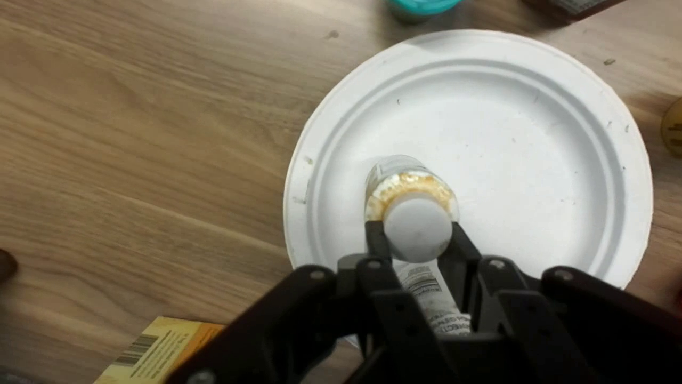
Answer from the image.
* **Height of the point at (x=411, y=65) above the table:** 2.0 cm
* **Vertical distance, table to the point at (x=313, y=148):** 2.0 cm
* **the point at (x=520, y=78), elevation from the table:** 1.8 cm
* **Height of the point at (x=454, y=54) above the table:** 2.1 cm
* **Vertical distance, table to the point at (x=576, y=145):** 1.7 cm
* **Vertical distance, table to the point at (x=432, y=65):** 1.8 cm
